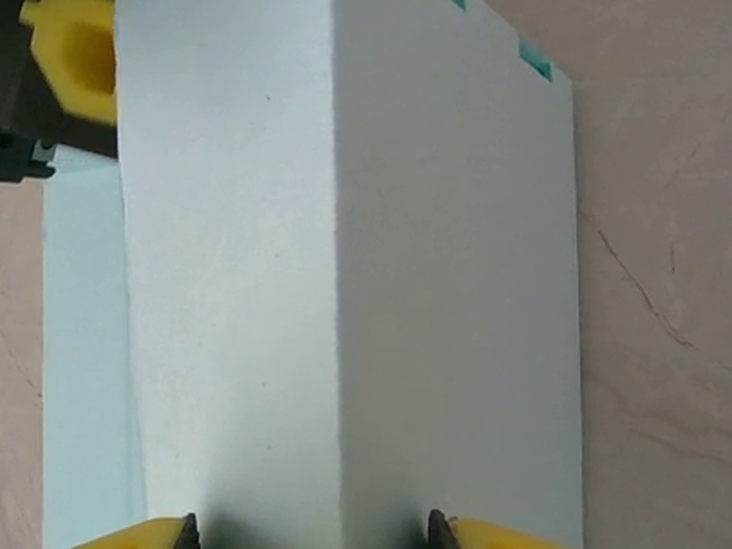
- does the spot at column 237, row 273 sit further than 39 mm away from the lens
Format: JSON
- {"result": true}
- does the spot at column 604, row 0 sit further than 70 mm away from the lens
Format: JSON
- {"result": true}
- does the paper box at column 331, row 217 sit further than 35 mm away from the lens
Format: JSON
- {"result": true}
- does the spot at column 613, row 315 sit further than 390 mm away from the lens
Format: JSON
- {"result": false}
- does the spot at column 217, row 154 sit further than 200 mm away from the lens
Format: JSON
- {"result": false}
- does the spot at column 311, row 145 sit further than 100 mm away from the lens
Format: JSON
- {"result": false}
